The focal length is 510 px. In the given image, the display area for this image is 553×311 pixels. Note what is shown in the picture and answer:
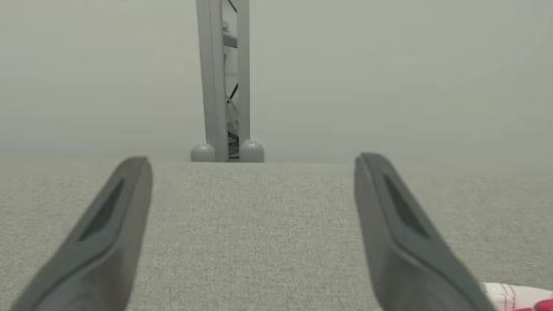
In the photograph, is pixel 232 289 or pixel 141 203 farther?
pixel 232 289

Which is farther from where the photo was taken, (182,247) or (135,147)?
(135,147)

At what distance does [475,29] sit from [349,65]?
0.589 ft

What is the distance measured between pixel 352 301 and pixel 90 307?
269 mm

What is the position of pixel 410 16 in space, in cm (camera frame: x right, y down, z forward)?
(18.4, -19.3, 70.2)

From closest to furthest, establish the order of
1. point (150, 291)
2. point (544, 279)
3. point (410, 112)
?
point (150, 291) < point (544, 279) < point (410, 112)

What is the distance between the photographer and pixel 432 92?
0.757 meters

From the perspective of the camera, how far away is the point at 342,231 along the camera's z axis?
391 millimetres

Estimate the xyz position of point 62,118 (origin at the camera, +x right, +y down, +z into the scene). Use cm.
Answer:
(-33.2, -5.7, 75.8)

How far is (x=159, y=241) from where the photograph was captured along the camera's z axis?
0.370 metres

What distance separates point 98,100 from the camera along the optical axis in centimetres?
74.8

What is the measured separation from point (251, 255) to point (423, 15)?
0.484 m

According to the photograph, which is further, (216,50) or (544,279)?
(216,50)

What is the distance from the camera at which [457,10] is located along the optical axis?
2.289ft

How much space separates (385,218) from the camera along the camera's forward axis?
0.296 ft

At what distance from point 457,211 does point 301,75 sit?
37.7 centimetres

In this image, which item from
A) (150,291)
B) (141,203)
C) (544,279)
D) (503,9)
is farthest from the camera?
(503,9)

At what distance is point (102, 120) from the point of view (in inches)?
30.08

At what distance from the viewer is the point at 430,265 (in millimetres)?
81

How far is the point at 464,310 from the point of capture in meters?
0.073

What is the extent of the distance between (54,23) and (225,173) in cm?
39.9

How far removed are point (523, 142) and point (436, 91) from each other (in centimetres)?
16.8

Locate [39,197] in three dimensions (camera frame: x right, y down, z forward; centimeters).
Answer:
(-20.5, 3.7, 42.5)
